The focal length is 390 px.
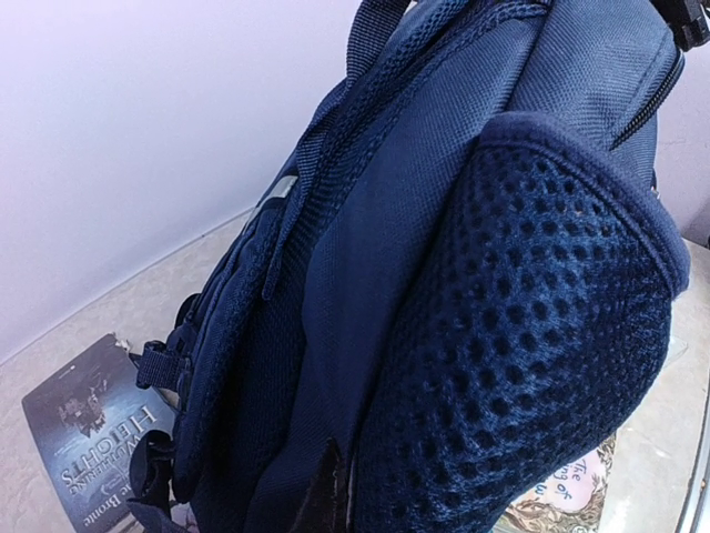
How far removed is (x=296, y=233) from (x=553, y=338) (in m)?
0.083

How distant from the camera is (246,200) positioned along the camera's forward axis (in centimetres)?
67.9

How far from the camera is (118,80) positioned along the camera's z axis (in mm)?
423

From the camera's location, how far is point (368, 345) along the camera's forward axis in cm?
8.3

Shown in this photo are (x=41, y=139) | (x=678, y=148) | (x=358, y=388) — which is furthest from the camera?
(x=678, y=148)

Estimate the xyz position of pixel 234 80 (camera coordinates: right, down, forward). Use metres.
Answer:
(-0.195, -0.299, 0.561)

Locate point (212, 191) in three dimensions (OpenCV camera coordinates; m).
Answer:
(-0.239, -0.126, 0.617)

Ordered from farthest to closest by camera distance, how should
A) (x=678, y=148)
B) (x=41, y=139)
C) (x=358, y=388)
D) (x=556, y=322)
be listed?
(x=678, y=148)
(x=41, y=139)
(x=358, y=388)
(x=556, y=322)

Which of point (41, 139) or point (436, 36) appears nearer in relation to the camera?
point (436, 36)

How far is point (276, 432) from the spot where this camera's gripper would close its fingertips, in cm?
3.3

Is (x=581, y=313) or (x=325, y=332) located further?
(x=325, y=332)

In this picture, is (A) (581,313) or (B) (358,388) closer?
(A) (581,313)

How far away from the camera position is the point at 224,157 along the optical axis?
60.7 cm

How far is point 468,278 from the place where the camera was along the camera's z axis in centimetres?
6.7

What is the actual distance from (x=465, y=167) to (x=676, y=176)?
2.399 feet

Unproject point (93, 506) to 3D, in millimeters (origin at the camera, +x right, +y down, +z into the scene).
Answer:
(-226, 207, 240)

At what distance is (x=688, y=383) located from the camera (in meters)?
0.302

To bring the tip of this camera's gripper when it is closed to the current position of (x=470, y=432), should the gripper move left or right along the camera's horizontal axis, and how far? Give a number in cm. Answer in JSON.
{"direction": "right", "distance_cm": 1.8}

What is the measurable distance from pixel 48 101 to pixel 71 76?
0.045 meters

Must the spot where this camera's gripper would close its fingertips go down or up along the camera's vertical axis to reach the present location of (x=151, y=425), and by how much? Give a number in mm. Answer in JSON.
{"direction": "down", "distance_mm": 95}

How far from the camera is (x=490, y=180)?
2.74 inches

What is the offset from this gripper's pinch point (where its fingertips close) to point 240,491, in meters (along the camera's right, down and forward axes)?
(-0.042, 0.028, 0.025)

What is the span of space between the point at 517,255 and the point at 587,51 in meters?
0.063

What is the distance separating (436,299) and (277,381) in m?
0.068

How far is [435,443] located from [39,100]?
55.9 cm

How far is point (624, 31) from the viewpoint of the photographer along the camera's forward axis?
77mm

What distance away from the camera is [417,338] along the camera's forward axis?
0.070 meters
